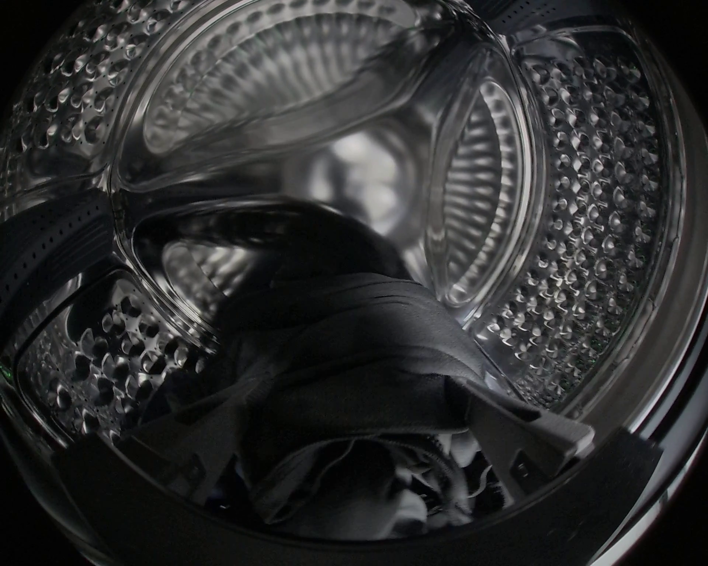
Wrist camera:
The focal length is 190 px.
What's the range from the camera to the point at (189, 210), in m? About 0.127 m from the camera.
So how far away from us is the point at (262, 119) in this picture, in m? 0.100 m or so.
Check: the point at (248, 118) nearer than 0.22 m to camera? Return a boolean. True
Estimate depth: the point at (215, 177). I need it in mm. Estimated at 116 mm.
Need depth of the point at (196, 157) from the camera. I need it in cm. The depth is 10.5 cm.
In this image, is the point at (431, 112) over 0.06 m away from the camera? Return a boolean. True
